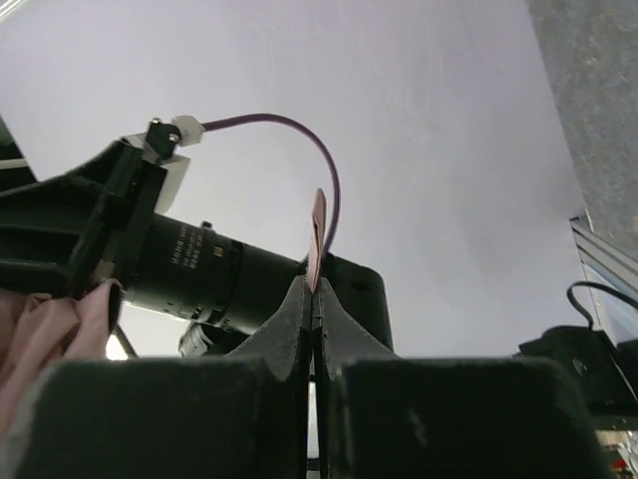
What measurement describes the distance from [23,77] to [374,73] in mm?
668

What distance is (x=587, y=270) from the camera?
2.000 feet

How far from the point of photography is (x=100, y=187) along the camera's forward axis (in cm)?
20.7

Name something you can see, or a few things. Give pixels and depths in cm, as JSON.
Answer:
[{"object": "thin pink strap", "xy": [319, 225], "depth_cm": 16.0}]

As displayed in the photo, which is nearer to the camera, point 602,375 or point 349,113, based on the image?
point 602,375

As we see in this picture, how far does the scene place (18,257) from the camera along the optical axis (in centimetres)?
17.0

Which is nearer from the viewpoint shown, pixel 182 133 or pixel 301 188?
pixel 182 133

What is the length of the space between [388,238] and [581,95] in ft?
1.139

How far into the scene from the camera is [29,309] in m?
0.164

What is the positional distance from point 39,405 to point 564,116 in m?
0.594

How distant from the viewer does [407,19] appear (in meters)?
0.578

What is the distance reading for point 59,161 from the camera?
2.567 feet

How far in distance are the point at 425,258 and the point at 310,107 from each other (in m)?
0.325

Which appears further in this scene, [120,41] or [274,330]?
[120,41]

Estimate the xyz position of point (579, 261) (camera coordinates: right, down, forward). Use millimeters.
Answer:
(428, 34, 631)

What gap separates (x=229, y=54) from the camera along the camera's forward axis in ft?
2.136

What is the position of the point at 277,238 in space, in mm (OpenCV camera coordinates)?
(-74, -6, 732)

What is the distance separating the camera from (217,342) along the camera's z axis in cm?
26.6
